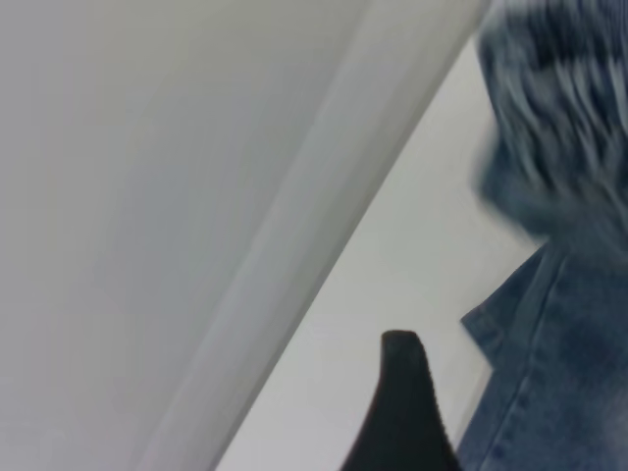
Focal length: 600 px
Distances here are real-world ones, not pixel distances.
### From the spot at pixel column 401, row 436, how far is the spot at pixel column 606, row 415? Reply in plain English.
Looks like 30.5 centimetres.

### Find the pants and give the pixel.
column 559, row 374

